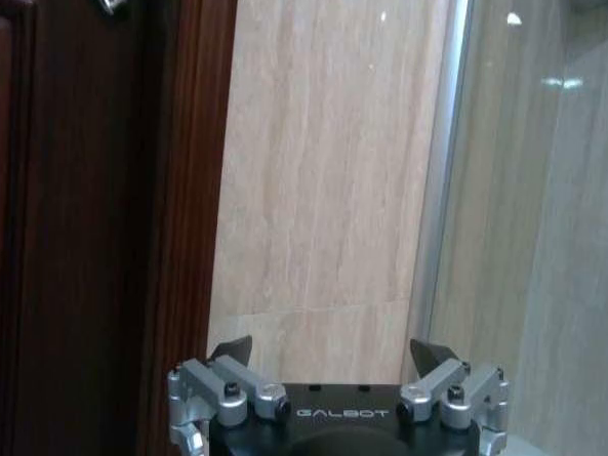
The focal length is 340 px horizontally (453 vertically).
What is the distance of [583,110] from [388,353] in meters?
0.486

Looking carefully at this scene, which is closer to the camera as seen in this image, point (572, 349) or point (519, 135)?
point (572, 349)

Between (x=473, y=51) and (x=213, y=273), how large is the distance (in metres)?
0.642

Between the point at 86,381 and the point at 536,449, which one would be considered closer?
the point at 86,381

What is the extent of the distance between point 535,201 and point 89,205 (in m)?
0.722

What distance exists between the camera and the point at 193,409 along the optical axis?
163mm

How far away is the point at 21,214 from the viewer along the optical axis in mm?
404

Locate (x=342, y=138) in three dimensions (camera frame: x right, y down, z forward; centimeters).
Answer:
(6.7, -11.4, 57.1)

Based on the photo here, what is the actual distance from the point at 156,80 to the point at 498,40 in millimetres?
658

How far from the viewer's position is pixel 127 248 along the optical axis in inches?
17.84

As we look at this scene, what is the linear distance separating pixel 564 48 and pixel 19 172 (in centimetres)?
84.5

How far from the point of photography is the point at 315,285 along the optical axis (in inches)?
22.26

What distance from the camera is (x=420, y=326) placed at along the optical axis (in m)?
0.726

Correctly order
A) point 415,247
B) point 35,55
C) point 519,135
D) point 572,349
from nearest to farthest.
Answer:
1. point 35,55
2. point 572,349
3. point 519,135
4. point 415,247

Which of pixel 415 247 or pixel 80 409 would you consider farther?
pixel 415 247

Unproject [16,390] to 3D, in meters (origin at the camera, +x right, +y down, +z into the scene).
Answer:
(-0.349, 0.149, 0.418)

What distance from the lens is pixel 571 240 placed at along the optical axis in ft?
1.825

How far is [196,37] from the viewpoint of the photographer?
0.403m

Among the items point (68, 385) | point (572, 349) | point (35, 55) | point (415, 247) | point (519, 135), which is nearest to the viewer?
point (35, 55)

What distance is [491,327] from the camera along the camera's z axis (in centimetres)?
64.1

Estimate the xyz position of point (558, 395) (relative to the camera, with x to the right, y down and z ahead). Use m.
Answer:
(0.435, 0.214, 0.551)

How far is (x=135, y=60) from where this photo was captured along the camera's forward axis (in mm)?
453

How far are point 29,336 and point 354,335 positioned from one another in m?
0.487
